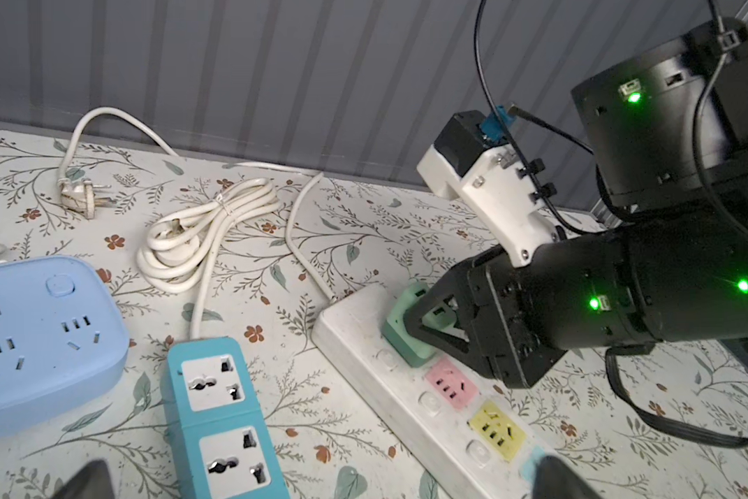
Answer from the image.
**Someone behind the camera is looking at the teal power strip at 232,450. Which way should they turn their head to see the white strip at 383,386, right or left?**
Right

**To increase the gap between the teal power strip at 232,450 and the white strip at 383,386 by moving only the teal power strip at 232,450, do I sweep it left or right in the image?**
Left

